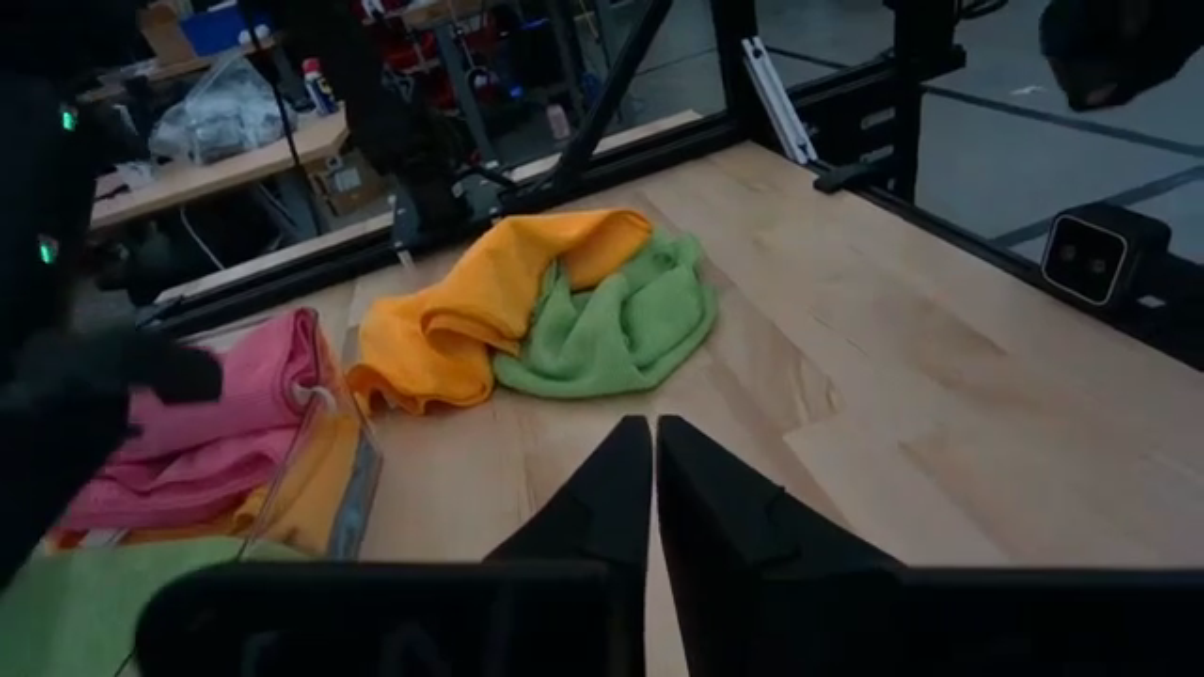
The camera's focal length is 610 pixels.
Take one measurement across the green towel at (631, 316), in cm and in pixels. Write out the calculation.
True size ≈ 16.5 cm
Edges: (496, 357), (714, 292)
Size in pixels = √((714 − 496)² + (357 − 292)²) = 227 px
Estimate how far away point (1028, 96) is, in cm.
284.6
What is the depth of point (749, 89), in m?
0.685
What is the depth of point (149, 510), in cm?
29.4
